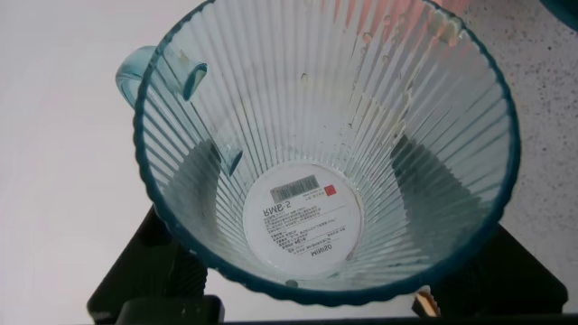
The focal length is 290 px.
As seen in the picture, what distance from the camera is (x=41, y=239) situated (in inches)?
12.27

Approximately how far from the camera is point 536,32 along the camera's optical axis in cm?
22.5

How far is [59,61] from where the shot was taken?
1.011 feet

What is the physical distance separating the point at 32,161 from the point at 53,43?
0.418 ft

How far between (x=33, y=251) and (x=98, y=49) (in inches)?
9.02

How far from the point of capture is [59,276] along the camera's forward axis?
1.030 ft

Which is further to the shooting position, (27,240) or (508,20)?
(27,240)

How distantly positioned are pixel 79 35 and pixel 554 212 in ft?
1.738

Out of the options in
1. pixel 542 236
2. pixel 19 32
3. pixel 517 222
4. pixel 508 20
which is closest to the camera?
pixel 508 20

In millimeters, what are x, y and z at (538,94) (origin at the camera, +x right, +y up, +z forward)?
(220, 58, 248)

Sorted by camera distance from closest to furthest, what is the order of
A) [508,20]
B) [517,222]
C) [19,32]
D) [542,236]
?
[508,20] → [19,32] → [542,236] → [517,222]

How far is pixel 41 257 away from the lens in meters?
0.312

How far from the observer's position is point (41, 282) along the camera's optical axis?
1.027 ft

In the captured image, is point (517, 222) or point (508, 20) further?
point (517, 222)

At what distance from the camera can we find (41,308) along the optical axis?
0.314 meters

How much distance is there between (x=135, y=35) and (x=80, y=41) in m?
0.058

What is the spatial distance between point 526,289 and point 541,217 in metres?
0.339

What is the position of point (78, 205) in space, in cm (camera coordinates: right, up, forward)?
(-22.2, -4.8, 31.3)

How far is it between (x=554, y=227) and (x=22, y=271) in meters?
0.570

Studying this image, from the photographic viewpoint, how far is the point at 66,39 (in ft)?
1.011

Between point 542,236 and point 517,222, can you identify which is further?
point 517,222

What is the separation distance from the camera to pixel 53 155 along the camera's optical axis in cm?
31.0

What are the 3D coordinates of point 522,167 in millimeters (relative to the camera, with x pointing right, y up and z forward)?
(254, -6, 307)
